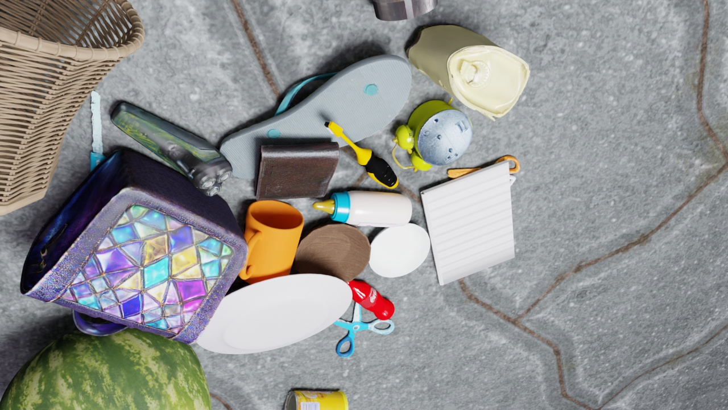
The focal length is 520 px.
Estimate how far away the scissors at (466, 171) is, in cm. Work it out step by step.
Opposite edges: (447, 169), (514, 173)
True size across the line of sight ≈ 10.4 cm
Size in pixels = √((514 − 447)² + (173 − 169)²) = 67 px
Depth = focal length × true size / size in pixels = 520 × 10.4 / 67 = 80.7 cm
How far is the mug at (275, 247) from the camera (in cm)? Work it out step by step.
Opposite edges: (269, 200), (269, 278)
True size across the line of sight ≈ 10.7 cm
Size in pixels = 278 − 200 = 78 px
Depth = focal length × true size / size in pixels = 520 × 10.7 / 78 = 71.3 cm
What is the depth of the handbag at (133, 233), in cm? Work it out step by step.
Opposite edges: (59, 207), (219, 305)
True size across the line of sight ≈ 23.1 cm
Size in pixels = √((219 − 59)² + (305 − 207)²) = 188 px
Depth = focal length × true size / size in pixels = 520 × 23.1 / 188 = 63.9 cm
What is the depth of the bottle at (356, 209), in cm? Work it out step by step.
Opposite edges: (312, 205), (412, 211)
True size across the line of sight ≈ 14.4 cm
Size in pixels = √((412 − 312)² + (211 − 205)²) = 100 px
Depth = focal length × true size / size in pixels = 520 × 14.4 / 100 = 74.9 cm
